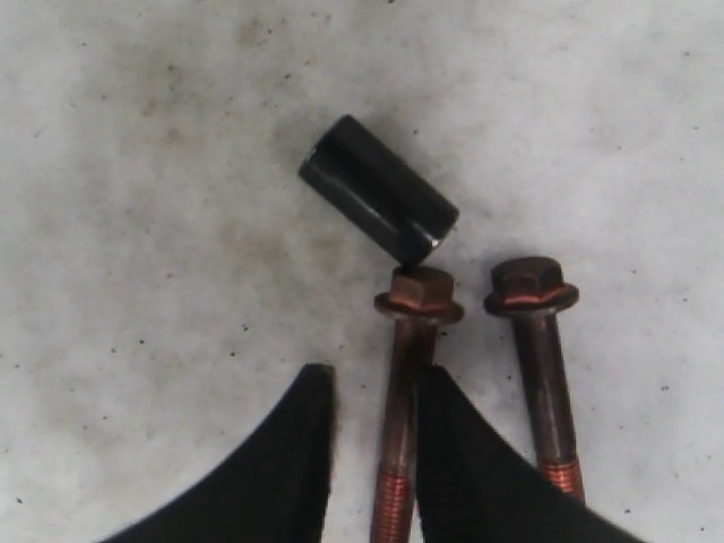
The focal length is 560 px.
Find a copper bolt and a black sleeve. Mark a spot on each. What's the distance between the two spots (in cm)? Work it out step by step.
Copper bolt: at (419, 295), depth: about 12.2 cm
Black sleeve: at (378, 204), depth: about 12.1 cm
Difference across the image: about 2.2 cm
Depth difference = 12.2 - 12.1 = 0.1 cm
Total distance = sqrt(difference across the image^2 + depth difference^2) = sqrt(2.2^2 + 0.1^2) = 2.2 cm
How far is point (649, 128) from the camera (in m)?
0.13
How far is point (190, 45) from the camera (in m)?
0.13
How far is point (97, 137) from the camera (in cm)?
13.5
